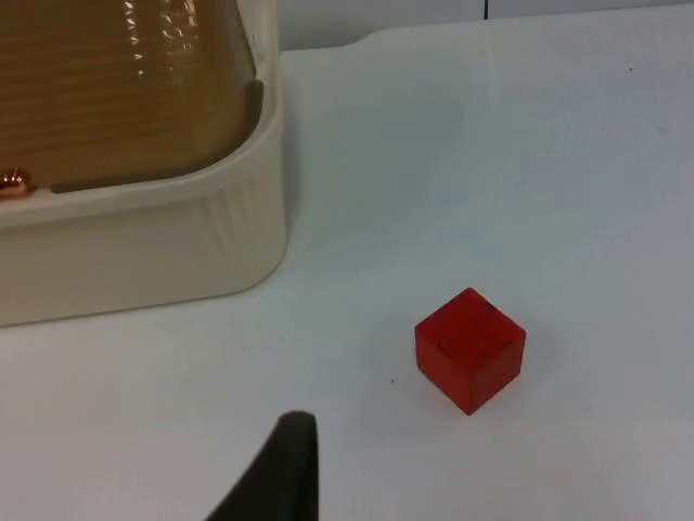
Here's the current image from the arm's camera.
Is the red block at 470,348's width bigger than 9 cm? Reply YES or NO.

NO

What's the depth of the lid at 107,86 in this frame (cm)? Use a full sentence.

Looking through the camera, the lid at 107,86 is about 38.3 cm away.

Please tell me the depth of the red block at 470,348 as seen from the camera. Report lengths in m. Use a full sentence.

The distance between the lens and the red block at 470,348 is 0.400 m.

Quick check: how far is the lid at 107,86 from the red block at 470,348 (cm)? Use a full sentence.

distance from the lid at 107,86 to the red block at 470,348 is roughly 26.2 cm

